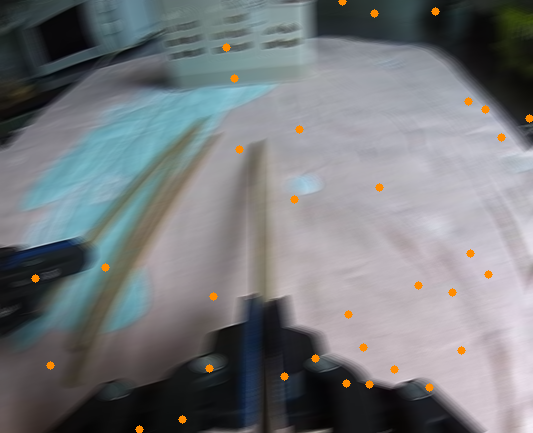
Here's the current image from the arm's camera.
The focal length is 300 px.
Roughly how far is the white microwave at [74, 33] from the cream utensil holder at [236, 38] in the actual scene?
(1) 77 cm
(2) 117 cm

1

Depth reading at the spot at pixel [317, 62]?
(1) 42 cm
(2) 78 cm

1

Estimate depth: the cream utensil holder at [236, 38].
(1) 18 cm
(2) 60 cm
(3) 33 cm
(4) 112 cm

3

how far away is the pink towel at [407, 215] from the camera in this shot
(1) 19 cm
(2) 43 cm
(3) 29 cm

1

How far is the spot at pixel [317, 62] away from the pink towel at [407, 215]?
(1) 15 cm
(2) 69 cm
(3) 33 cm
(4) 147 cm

3

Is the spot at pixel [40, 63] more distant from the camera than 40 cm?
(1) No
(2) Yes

2

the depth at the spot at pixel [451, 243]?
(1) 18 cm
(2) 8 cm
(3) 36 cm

1

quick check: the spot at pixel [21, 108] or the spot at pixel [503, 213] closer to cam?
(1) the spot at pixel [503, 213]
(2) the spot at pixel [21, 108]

1

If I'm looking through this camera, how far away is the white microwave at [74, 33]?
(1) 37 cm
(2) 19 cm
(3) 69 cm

3

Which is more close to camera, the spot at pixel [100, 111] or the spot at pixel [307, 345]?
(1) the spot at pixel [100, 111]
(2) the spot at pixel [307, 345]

2

